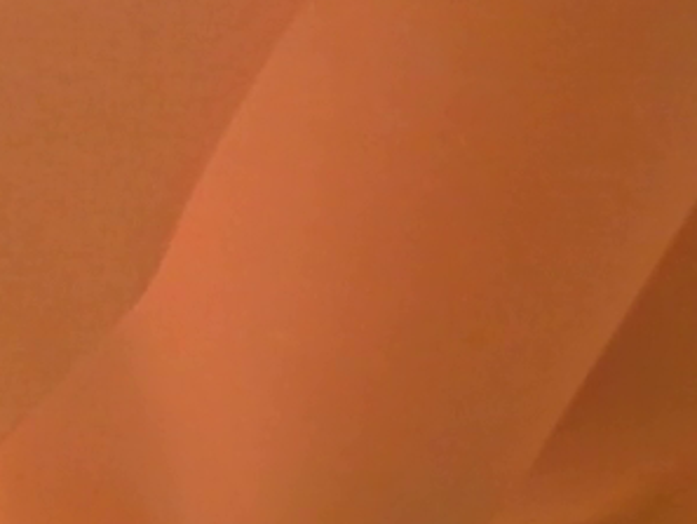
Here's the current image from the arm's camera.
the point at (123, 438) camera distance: 7.7 centimetres
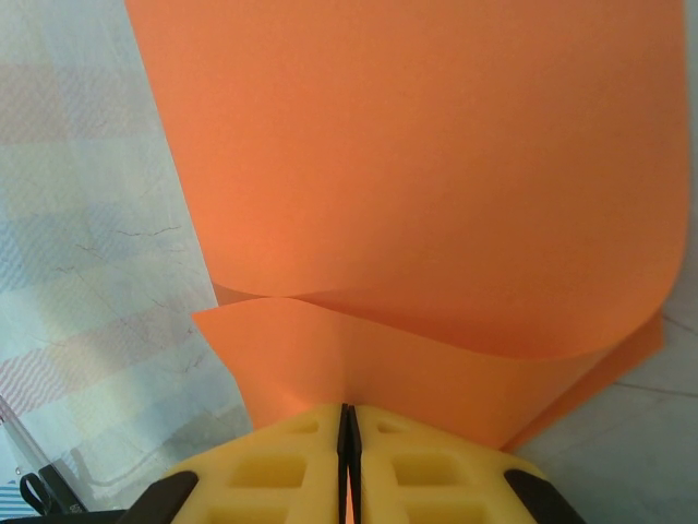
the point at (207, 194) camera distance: 10.4 centimetres
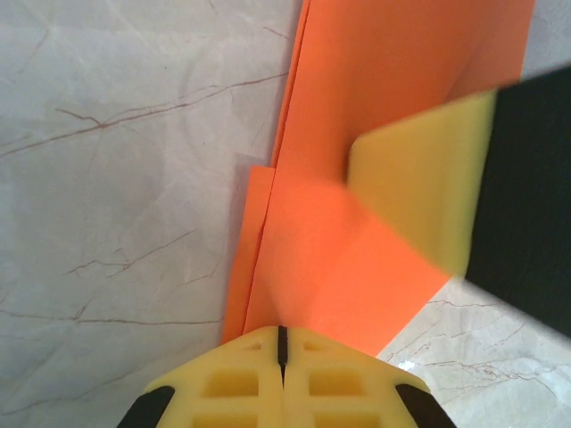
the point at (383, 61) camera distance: 9.5 centimetres
